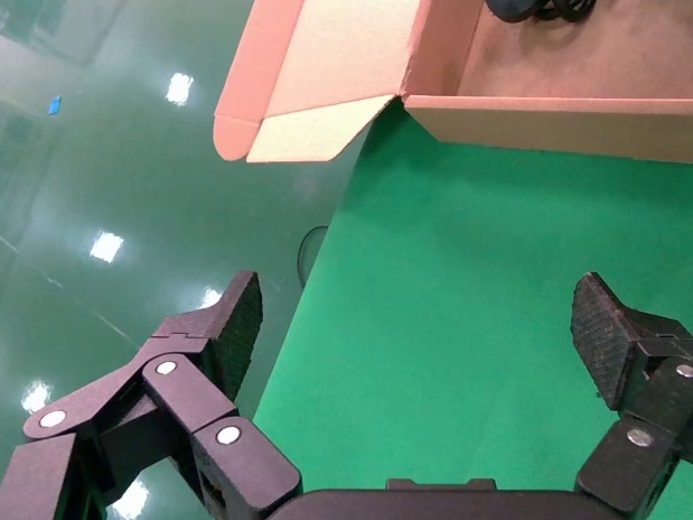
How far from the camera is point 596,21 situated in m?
0.268

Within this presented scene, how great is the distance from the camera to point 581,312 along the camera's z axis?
14.6 cm

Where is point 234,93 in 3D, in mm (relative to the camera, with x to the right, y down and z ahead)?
(-95, -142, 425)

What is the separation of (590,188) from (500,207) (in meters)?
0.050

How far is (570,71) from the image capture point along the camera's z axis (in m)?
0.272

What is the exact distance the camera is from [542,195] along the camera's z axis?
10.58 inches

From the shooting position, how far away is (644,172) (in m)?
0.241

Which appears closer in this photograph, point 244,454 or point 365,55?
point 244,454

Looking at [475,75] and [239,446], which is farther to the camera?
[475,75]

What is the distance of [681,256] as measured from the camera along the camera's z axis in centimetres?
22.5

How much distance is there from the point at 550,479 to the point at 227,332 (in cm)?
19.7

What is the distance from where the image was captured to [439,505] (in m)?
0.070

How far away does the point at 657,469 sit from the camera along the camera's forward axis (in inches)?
2.91

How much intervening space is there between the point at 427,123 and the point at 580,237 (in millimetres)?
111

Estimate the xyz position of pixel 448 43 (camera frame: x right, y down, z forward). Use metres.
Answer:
(0.064, -0.136, 0.301)

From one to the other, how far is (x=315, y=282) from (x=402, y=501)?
0.277 metres

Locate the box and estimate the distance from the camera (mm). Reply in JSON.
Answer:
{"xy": [606, 127], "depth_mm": 226}
